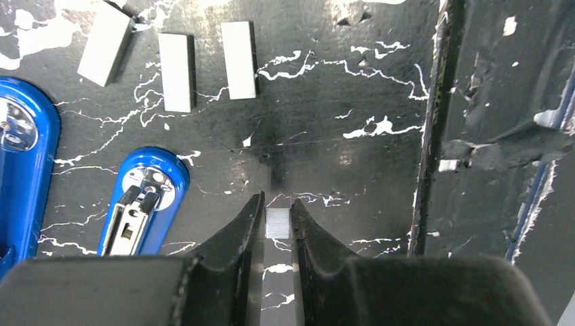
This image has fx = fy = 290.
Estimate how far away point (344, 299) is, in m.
0.04
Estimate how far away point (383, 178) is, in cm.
17.3
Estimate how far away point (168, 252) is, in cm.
19.5
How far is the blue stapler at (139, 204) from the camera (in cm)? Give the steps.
True size ≈ 3.6 cm
Opposite edges: (112, 196), (174, 215)
Apparent size = √((174 - 112)² + (215 - 196)²) = 65 px
Distance from the camera = focal length × true size / apparent size = 290 × 3.6 / 65 = 16.1 cm
